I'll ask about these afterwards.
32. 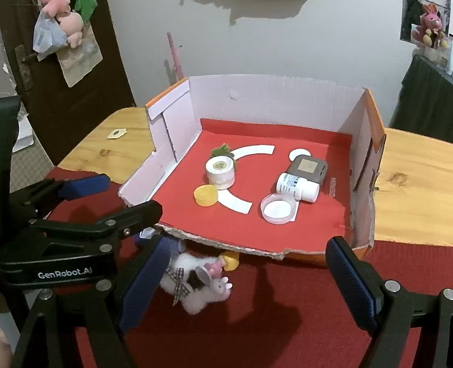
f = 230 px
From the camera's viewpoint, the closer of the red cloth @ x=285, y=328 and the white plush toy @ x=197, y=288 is the red cloth.
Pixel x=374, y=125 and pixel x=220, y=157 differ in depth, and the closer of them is pixel x=374, y=125.
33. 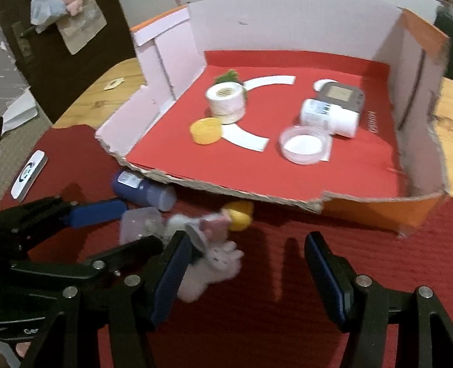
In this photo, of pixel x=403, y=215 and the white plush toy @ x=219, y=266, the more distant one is the white plush toy @ x=219, y=266.
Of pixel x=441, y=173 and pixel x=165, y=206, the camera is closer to pixel x=441, y=173.
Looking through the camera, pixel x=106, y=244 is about 17 cm away.
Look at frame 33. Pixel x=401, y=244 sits 12 cm from the camera.
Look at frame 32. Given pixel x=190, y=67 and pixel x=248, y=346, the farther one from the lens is pixel x=190, y=67.
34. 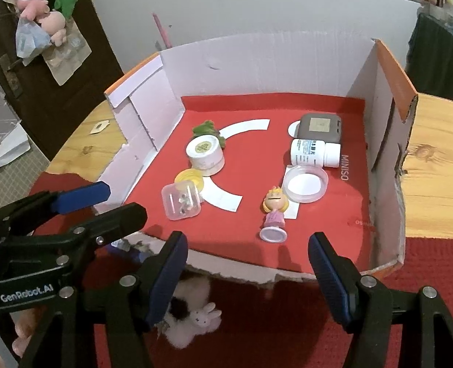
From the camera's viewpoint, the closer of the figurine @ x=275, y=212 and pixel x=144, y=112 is the figurine @ x=275, y=212.
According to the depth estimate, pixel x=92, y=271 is 21 cm from the camera.
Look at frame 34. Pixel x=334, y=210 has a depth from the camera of 18 cm.
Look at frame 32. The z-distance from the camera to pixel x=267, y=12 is 87 cm.
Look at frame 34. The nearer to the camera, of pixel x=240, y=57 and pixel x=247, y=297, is pixel x=247, y=297.
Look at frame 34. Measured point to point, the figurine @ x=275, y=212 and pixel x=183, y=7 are 124 cm apart.
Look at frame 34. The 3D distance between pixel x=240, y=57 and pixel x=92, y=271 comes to 30 cm.
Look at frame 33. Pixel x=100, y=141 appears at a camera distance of 19 cm.
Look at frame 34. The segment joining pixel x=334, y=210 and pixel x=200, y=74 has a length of 24 cm.
